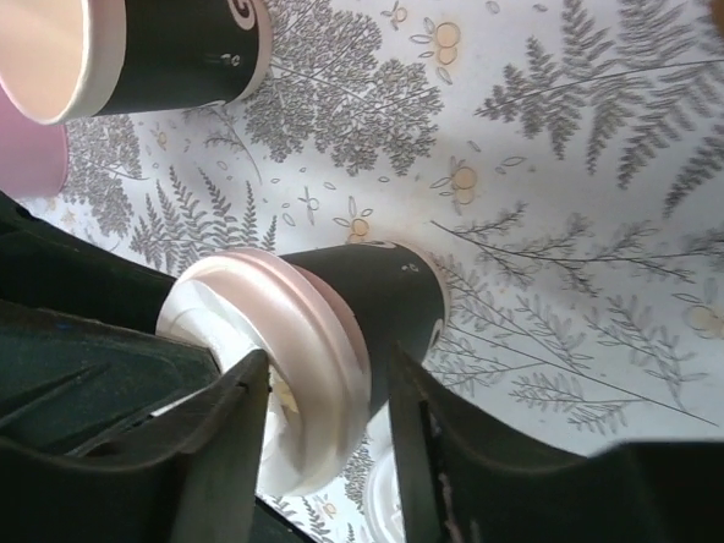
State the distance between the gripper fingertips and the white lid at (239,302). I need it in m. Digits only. 0.032
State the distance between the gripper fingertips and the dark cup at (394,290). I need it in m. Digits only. 0.050
